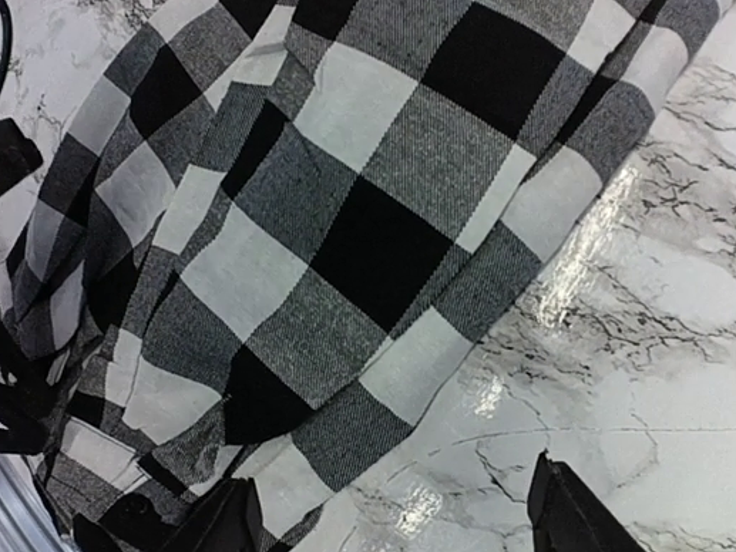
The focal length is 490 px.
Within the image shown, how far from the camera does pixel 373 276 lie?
6.66 inches

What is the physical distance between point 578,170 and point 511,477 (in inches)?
4.50

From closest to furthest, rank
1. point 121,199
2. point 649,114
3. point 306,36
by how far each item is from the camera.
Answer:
point 649,114
point 306,36
point 121,199

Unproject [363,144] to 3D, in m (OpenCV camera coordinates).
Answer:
(-0.002, -0.046, 0.166)

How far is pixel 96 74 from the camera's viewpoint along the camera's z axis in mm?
279

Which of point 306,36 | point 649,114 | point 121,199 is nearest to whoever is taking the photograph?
point 649,114

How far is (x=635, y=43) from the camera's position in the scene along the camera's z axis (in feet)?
0.489

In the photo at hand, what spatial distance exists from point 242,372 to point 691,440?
0.562 ft

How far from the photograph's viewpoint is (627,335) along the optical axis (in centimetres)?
16.3

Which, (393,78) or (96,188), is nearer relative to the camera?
(393,78)

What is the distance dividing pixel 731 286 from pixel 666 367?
4.1 cm

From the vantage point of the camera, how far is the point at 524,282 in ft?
0.539

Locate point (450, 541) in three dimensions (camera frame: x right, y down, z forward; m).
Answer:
(0.032, 0.104, 0.172)

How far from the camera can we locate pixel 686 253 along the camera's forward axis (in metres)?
0.159

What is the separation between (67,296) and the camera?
225mm

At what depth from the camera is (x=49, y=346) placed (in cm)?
22.1

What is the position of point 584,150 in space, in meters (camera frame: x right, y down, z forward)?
(0.074, -0.043, 0.153)

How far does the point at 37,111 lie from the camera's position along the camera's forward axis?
0.979 feet

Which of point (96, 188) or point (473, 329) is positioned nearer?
point (473, 329)

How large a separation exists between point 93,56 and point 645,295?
360 millimetres

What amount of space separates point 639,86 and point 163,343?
0.681 feet

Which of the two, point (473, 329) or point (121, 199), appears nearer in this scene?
point (473, 329)

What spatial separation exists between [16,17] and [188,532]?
514 millimetres
